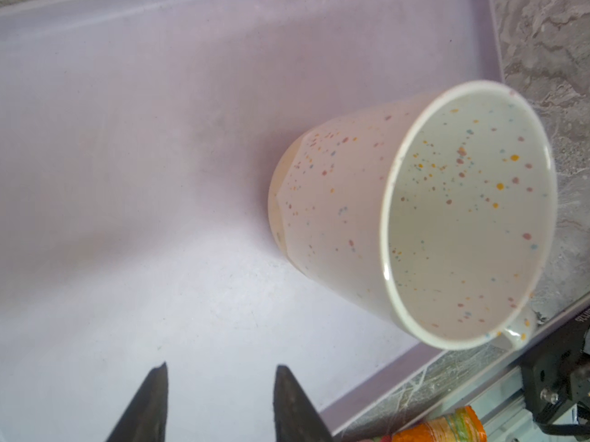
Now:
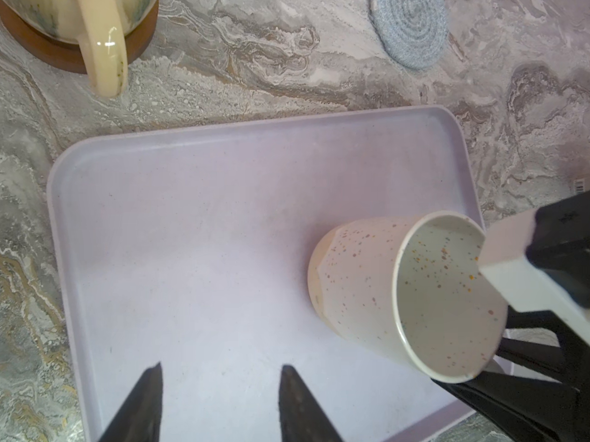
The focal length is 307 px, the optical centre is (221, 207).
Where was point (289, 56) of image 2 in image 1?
out of view
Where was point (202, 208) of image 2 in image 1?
[88, 137]
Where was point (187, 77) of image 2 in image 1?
out of view
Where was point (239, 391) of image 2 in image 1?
[184, 363]
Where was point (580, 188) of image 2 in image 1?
out of view
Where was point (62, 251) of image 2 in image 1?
out of view
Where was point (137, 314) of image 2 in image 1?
[18, 301]
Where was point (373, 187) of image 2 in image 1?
[352, 63]
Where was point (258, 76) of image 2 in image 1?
out of view
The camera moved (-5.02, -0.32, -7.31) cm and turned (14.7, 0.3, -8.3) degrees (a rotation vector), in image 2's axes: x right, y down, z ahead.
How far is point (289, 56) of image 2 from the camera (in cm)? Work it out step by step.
Same point in image 1: out of view, so can't triangulate
Depth by eye ≈ 27.3 cm
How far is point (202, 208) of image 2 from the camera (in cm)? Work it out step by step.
Same point in image 1: (88, 137)
Lens distortion: small
With the camera's turn undone = (88, 137) rotated by (-14.7, -0.3, 8.3) degrees = (96, 199)
Disparity in x = 96 − 202 = -106 px
Pixels from centre = 96 − 221 = -125 px
Depth = (focal length × move right − pixels from centre × move ahead) ÷ disparity = (307 × (-5.02) − (-125) × (-7.31)) ÷ (-106) = (-1541.14 − 913.75) ÷ (-106) = -2454.89 ÷ (-106) = 23.2 cm
